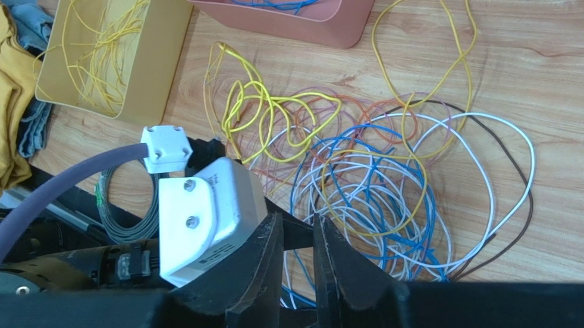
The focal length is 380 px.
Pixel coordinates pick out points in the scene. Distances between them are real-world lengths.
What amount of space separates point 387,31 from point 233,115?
0.168 metres

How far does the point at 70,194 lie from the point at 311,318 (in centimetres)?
44.4

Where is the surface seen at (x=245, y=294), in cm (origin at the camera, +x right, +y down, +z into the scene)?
(-0.9, 2.5, 7.2)

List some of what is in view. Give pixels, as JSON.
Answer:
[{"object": "grey coiled ring", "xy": [123, 210]}]

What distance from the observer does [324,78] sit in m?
0.374

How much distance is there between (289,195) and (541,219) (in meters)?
0.209

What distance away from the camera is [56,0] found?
24.66 inches

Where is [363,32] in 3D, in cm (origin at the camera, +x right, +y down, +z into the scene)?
(6.7, -12.3, 36.1)

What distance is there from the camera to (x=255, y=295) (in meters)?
0.074

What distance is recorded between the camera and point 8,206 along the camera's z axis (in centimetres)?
60.4

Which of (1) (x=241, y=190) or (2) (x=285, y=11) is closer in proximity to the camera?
(1) (x=241, y=190)

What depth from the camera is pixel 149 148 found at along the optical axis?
18.2 centimetres

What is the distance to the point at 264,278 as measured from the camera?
8.9 cm

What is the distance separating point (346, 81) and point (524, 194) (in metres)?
0.177

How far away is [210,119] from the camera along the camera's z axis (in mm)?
435

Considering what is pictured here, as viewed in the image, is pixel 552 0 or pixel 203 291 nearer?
pixel 203 291

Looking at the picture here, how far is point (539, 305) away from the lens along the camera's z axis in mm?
32

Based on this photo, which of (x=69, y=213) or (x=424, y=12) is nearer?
(x=424, y=12)
